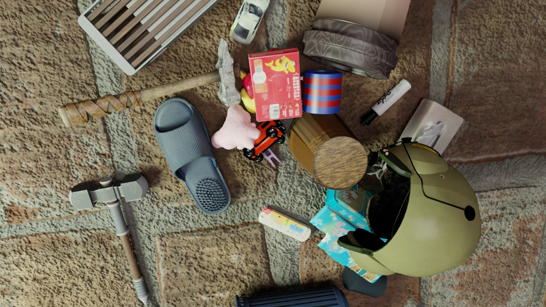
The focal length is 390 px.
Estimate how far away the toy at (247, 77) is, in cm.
76.0
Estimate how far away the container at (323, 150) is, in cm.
75.7
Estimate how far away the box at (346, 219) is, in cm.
84.7
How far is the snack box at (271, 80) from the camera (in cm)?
72.2
